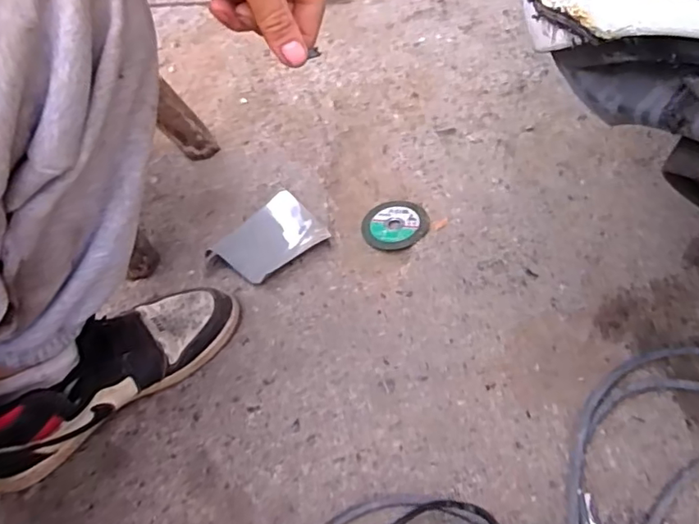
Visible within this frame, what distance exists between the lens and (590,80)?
1.082 ft

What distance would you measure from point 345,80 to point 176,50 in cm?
35.0

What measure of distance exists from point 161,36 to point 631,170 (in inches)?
34.33

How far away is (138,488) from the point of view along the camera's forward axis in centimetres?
54.5

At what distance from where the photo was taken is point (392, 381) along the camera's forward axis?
22.65 inches

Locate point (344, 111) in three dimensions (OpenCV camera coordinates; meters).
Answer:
(-0.006, -0.242, 0.864)

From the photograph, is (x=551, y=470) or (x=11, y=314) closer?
(x=11, y=314)

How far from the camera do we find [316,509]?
1.689 feet

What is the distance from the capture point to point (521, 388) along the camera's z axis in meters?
0.559

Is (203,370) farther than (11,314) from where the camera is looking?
Yes

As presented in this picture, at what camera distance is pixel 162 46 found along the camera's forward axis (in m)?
1.028

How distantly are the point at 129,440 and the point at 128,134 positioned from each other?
32.3cm

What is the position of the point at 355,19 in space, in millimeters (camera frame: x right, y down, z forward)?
(12, -461, 1008)

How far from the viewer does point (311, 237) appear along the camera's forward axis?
0.670m

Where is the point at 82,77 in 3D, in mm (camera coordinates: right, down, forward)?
(-151, -106, 318)

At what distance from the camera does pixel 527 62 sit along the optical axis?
0.871m

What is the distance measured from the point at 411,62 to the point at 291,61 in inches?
23.45

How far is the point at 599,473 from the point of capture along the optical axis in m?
0.496

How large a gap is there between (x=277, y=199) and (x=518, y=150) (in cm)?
35.6

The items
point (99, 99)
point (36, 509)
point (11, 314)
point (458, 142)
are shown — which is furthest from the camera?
point (458, 142)

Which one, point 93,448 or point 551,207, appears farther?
point 551,207

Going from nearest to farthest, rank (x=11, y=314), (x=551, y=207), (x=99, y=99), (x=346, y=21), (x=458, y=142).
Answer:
(x=99, y=99) → (x=11, y=314) → (x=551, y=207) → (x=458, y=142) → (x=346, y=21)

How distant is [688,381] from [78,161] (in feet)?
1.876
